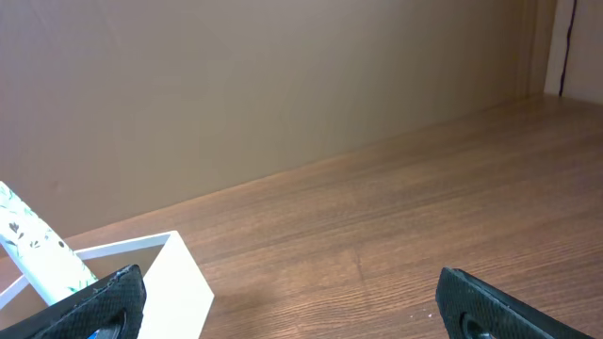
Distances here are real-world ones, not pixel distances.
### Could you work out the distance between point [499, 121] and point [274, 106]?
My estimate is 421 millimeters.

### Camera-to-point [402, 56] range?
Looks like 568 millimeters.

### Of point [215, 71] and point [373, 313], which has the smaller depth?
Point [373, 313] is nearer the lens.

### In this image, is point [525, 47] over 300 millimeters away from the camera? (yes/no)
yes

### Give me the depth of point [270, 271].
Close to 382 millimeters.

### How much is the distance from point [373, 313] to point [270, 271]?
About 140 millimeters apart.

